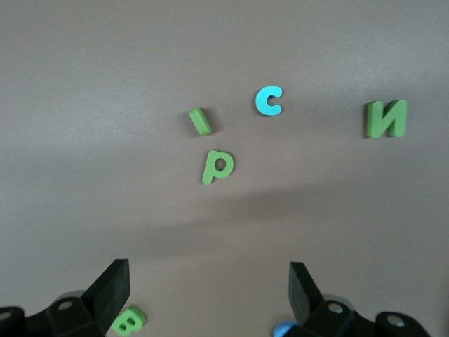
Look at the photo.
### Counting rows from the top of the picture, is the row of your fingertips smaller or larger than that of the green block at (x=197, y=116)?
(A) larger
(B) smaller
(A) larger

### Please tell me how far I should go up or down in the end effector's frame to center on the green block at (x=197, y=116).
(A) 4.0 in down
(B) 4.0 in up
(B) 4.0 in up

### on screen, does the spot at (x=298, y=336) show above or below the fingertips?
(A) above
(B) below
(B) below

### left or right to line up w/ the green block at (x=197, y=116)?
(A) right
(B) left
(B) left

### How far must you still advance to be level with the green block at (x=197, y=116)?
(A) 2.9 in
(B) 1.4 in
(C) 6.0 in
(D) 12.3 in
(A) 2.9 in

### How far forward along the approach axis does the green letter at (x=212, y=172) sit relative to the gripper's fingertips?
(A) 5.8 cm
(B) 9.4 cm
(B) 9.4 cm

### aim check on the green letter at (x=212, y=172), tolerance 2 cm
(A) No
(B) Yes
(A) No

